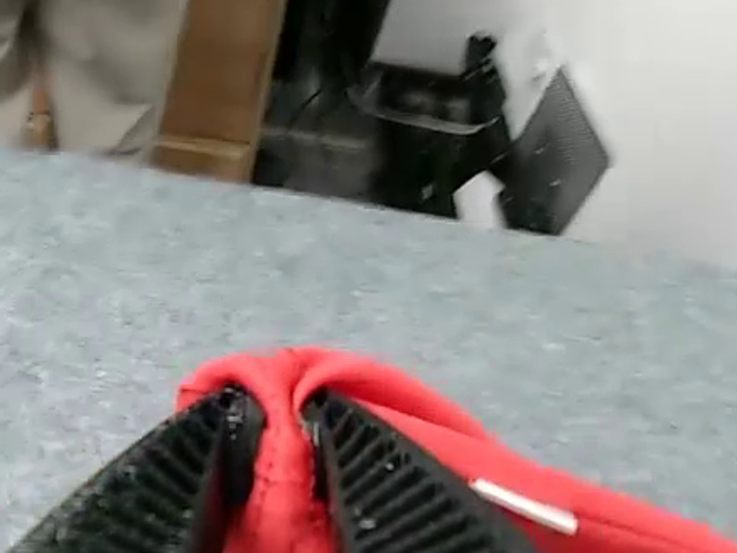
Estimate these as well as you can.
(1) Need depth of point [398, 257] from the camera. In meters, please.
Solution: Its depth is about 0.576 meters.
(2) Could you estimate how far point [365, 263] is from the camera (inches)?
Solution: Point [365, 263] sits about 22.2 inches away.
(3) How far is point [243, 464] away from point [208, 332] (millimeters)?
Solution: Roughly 377 millimeters in a straight line.
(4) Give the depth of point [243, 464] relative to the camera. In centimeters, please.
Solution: Around 12.6 centimeters.
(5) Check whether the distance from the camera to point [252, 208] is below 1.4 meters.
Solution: yes
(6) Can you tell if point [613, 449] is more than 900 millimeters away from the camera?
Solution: no
